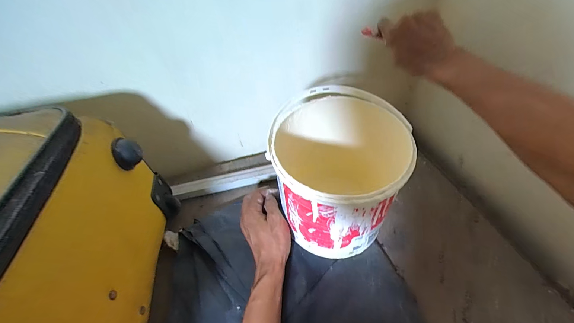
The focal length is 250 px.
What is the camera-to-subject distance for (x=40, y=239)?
225mm

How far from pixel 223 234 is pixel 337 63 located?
1.276ft

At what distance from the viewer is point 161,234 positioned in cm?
42.9

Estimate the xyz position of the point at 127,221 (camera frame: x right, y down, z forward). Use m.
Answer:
(-0.201, 0.076, 0.319)

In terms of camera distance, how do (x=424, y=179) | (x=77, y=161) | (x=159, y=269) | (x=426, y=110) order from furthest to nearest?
(x=426, y=110)
(x=424, y=179)
(x=159, y=269)
(x=77, y=161)

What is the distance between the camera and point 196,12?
0.428 metres

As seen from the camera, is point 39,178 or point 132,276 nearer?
point 39,178

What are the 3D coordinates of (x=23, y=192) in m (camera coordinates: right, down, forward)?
(-0.244, 0.029, 0.234)

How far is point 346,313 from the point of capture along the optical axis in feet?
1.124

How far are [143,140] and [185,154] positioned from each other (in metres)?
0.122

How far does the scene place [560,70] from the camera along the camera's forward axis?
317 mm

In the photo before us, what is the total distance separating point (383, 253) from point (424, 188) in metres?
0.156

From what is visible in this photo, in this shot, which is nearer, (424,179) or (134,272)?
(134,272)

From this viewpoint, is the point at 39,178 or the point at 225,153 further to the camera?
the point at 225,153

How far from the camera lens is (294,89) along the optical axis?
1.774ft

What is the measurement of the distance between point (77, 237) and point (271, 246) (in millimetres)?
224

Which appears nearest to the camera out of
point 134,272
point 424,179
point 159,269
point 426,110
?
point 134,272

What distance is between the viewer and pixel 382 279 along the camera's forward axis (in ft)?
1.197

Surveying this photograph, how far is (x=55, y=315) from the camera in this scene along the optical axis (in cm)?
23.5

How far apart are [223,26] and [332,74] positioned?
0.226 meters

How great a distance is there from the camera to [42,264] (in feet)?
0.717

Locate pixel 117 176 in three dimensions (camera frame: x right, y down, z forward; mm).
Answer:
(-226, 21, 338)

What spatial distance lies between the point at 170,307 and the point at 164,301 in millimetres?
12
